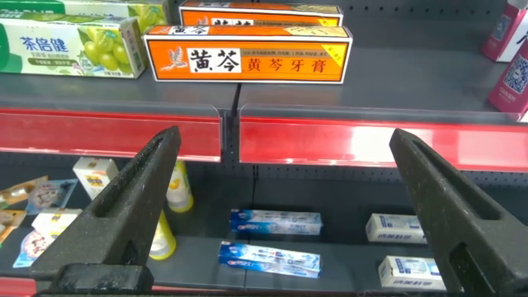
Would a right-to-left scan of this photo reach the yellow bottle seen at x=163, y=242 before the red shelf lip?
=> no
Which way, right or left, should the yellow bottle seen at x=163, y=242 be pushed, as seen from the camera, to bring it to the middle of the picture?
=> right
A gripper starting at the camera moves straight at a fixed speed. Which of the yellow bottle seen at x=163, y=242 or the red shelf lip takes more time to reach?
=> the yellow bottle
After turning the picture upside down, would the yellow bottle seen at x=163, y=242 end up nearer the bottom edge than the red shelf lip?
=> no
Flicking between left and right images of a stereo camera here, which would appear to jump more: the yellow bottle seen at x=163, y=242 or the red shelf lip?
=> the red shelf lip
If the white box seen at x=391, y=228 gets towed away from the middle of the image, which side goes first, right or left?
=> right
